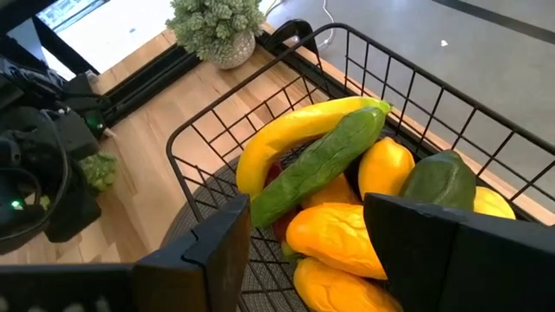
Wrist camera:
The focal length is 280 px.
Sweeping a vertical line from the image's left edge toward its right, would it reach the lemon before the banana? Answer in JSON.
Answer:
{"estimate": "no"}
If the column index for the banana were accidentally copied from the avocado, would it be too large or too small, with columns numbered left to right? Answer in JSON.
Answer:
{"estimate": "too large"}
If you crop this photo a little at a time from the bottom edge, which of the banana or the avocado gets cut off first? Answer in JSON.
Answer:
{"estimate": "the avocado"}
With view-space z negative in front of the camera, would the avocado or the banana have a z of greater magnitude? Answer the banana or the avocado. Answer in JSON.
Answer:
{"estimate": "the banana"}
Viewing this photo on a small screen that starts at the top and scrolls down, which of the avocado or the banana comes into view last? Answer in JSON.
Answer:
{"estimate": "the avocado"}
Which way do you tap the avocado, left or right in this view, to open the gap between it and the cucumber? Answer in JSON.
Answer:
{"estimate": "right"}
